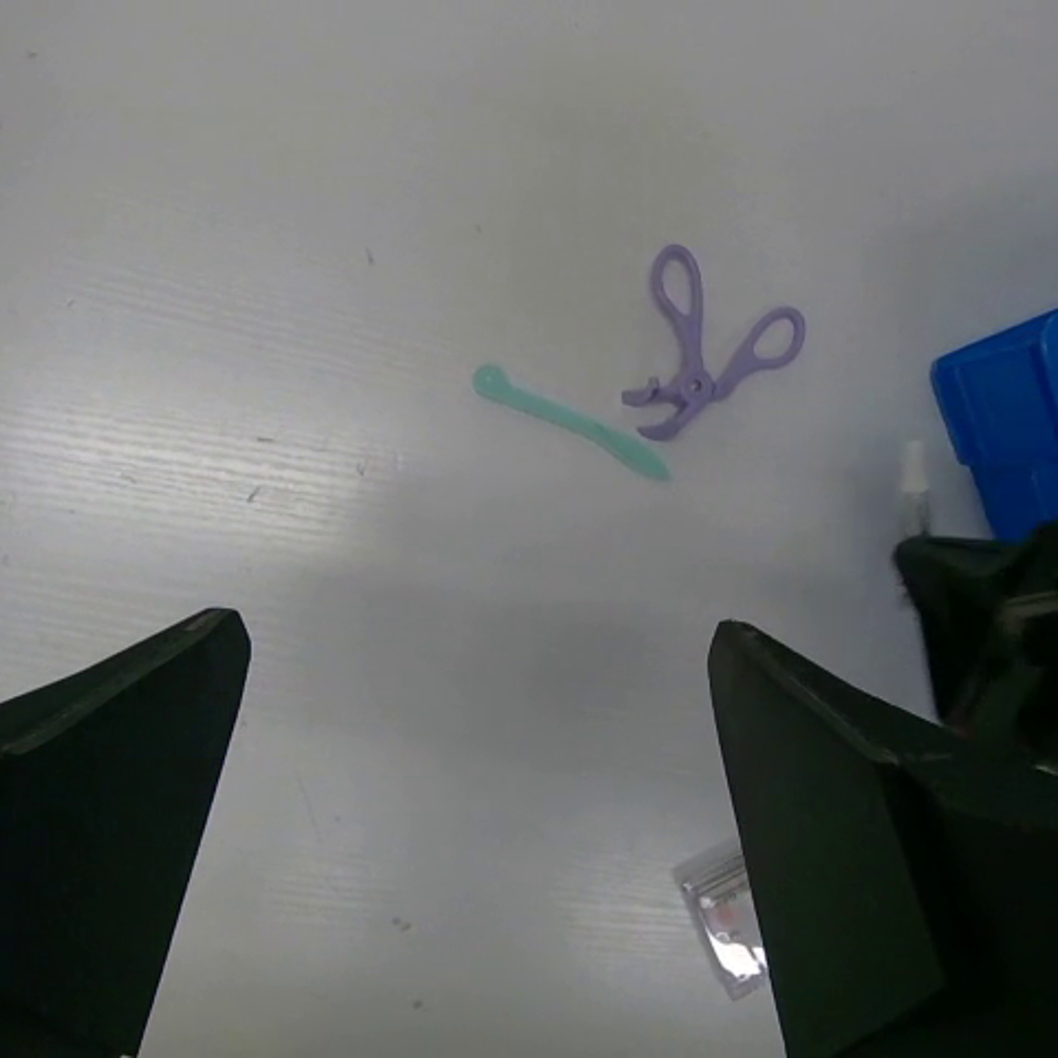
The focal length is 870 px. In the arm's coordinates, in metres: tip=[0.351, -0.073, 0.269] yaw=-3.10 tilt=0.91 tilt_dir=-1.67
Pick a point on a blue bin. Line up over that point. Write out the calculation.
Blue bin: pixel (1048, 402)
Going straight down, the gripper lands at: (401, 581)
Error right in the image ≈ 0.270 m
Error up in the image ≈ 0.080 m
Image right, in the arm's axes = (cos(yaw), sin(yaw)) = (cos(-3.10), sin(-3.10)) = (-0.999, -0.042)
Image up, in the arm's axes = (-sin(yaw), cos(yaw)) = (0.042, -0.999)
Move = error right * image right + error up * image up = 0.270 * (-0.999, -0.042) + 0.080 * (0.042, -0.999) = (-0.266, -0.091) m
New position = tip + move = (0.351, -0.073) + (-0.266, -0.091) = (0.085, -0.164) m
Length of the move = sqrt((-0.266)^2 + (-0.091)^2) = 0.281 m
Lined up to begin with (within 0.02 m)? 0.281 >= 0.02, so no
